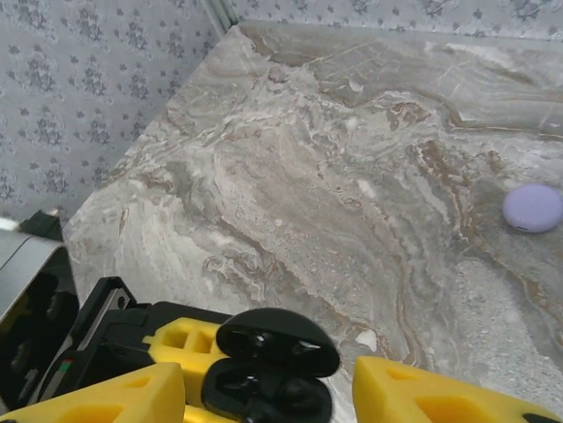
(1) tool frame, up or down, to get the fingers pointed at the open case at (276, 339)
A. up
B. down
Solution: B. down
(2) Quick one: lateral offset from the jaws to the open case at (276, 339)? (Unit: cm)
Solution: right: 0.4 centimetres
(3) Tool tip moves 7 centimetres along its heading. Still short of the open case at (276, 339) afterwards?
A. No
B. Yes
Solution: A. No
